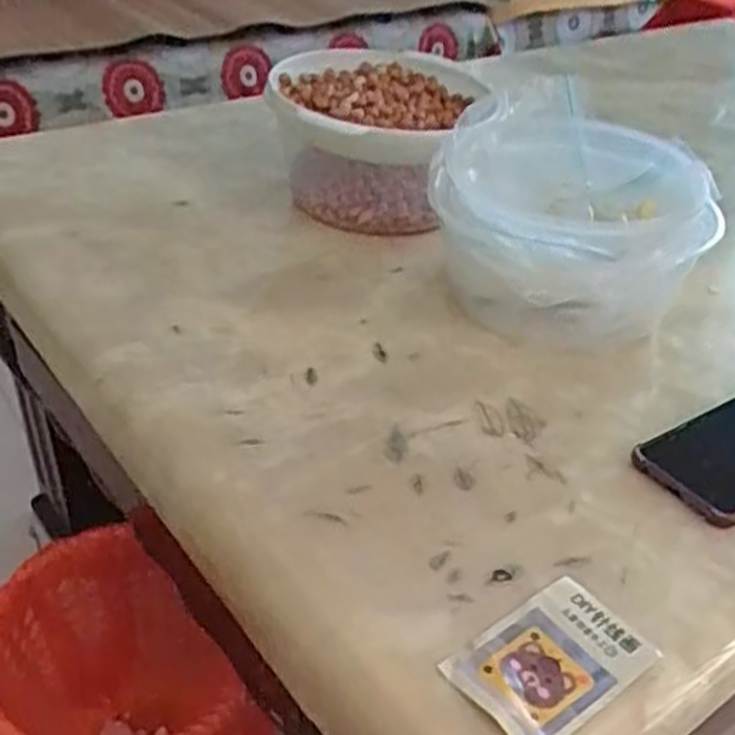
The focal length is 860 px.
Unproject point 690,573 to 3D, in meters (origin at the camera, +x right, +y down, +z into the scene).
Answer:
(0.184, 0.118, 0.490)

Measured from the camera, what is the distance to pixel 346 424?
1.919 feet

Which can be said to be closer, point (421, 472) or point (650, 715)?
point (650, 715)

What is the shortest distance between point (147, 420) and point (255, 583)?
15.6 centimetres

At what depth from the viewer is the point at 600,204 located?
727 mm

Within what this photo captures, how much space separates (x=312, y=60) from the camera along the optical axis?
2.774 feet

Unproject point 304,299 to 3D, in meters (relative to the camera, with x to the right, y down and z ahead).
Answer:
(-0.052, -0.057, 0.715)

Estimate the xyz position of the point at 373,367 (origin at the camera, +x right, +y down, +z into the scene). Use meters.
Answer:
(0.004, 0.000, 0.638)

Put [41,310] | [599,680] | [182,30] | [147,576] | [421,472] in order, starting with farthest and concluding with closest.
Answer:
[182,30] → [147,576] → [41,310] → [421,472] → [599,680]

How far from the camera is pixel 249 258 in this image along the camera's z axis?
77.4cm

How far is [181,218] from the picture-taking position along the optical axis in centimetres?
85.8

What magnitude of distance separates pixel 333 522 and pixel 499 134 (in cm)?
40.8

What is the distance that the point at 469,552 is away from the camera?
49.1cm

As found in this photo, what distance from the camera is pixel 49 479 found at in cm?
115.8

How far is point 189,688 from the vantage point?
92.4cm

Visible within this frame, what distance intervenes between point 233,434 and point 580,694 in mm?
269

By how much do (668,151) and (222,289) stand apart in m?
0.40

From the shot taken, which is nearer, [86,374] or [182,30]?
[86,374]

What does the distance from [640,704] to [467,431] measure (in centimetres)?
21.2

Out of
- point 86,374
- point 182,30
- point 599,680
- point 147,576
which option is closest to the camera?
point 599,680

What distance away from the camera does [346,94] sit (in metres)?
0.83

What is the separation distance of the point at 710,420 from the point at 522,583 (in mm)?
208

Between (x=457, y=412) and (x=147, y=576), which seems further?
(x=147, y=576)
